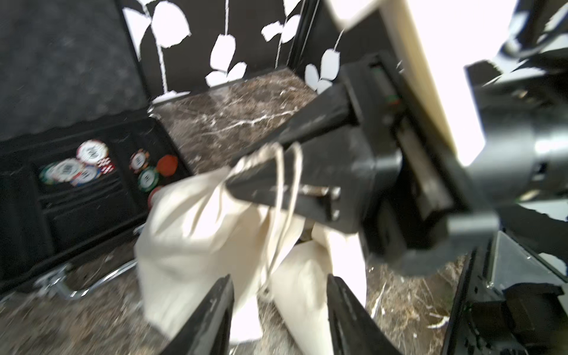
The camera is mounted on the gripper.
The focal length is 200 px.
Q: How far is it, along the gripper's heading, from the fingertips to the bag at column 199, row 234? Give it in cm. Leave out the unit.
A: 3.4
Q: Does the bag at column 199, row 234 appear on the left or right relative to the tool tip?
A: left
